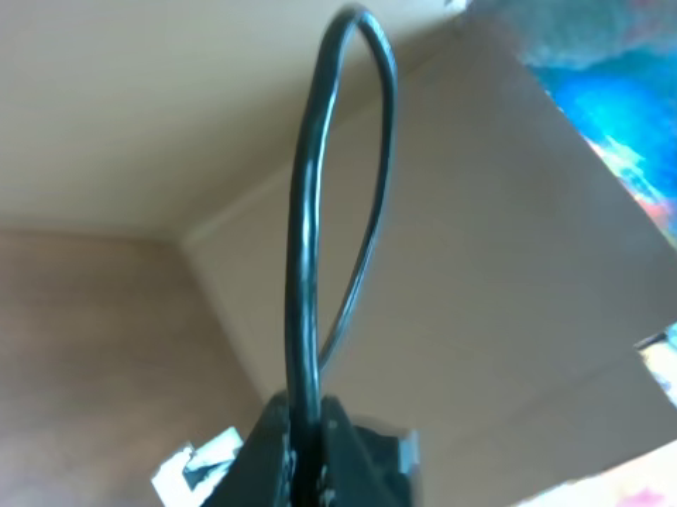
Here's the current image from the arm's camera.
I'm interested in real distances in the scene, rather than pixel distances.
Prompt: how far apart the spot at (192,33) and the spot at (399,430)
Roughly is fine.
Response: roughly 72 cm

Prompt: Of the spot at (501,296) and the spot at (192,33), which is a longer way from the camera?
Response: the spot at (501,296)

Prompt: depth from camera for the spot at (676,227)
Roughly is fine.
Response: roughly 172 cm

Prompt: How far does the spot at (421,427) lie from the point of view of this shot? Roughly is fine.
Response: roughly 85 cm

